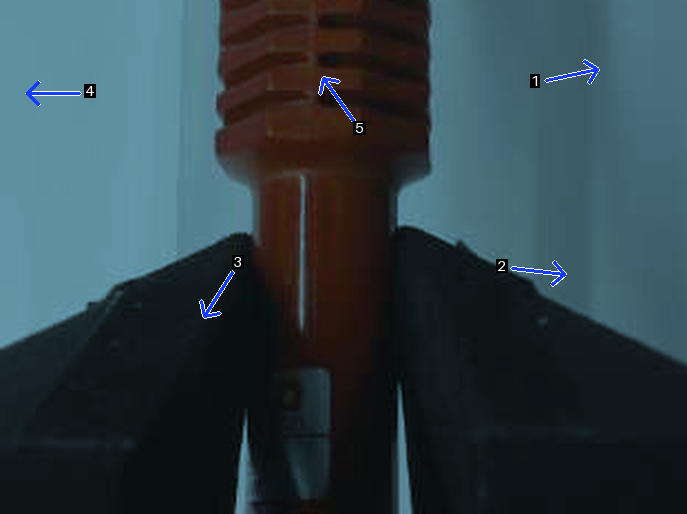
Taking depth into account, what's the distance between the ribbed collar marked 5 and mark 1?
9.6 centimeters
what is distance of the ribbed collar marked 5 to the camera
15.1 centimeters
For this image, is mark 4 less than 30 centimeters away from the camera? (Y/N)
Y
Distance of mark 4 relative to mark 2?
9.2 centimeters
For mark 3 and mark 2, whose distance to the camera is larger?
mark 2
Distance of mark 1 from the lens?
23.5 centimeters
